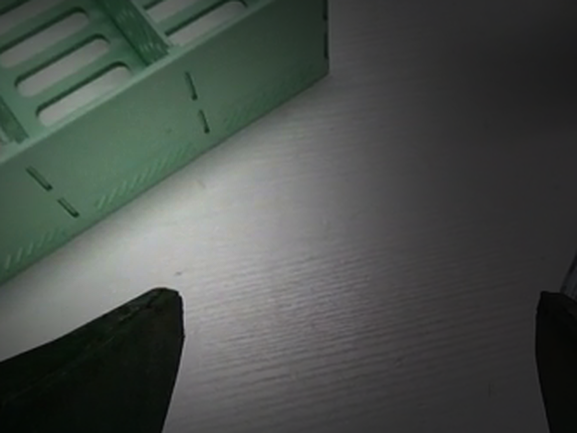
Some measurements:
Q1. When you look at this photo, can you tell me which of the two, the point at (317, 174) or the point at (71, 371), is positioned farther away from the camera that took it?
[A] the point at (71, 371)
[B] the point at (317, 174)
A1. B

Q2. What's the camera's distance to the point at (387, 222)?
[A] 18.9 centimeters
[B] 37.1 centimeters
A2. B

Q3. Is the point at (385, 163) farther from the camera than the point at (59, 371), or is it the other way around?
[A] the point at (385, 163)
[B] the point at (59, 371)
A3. A

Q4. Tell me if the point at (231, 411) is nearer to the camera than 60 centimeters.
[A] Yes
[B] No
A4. A

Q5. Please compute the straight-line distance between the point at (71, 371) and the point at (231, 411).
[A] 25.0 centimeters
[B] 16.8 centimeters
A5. A

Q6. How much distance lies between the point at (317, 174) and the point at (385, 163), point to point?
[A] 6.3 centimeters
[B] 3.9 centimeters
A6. B

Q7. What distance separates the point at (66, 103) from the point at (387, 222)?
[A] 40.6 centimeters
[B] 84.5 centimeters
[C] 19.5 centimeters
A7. C

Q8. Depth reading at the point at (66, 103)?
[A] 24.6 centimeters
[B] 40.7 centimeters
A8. B

